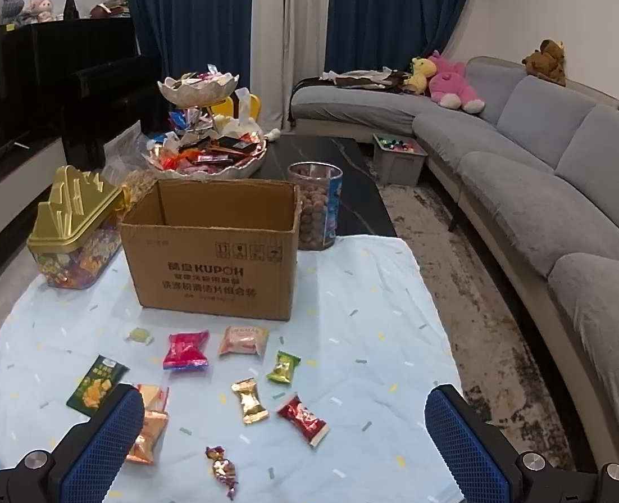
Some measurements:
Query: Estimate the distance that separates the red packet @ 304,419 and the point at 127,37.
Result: about 310.4 cm
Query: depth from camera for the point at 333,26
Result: about 236.6 cm
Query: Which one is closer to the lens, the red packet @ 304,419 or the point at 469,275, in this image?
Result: the red packet @ 304,419
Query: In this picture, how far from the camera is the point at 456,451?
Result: about 8.3 cm
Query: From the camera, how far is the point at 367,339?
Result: about 47.1 cm
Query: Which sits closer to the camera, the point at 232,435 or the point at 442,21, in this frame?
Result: the point at 232,435
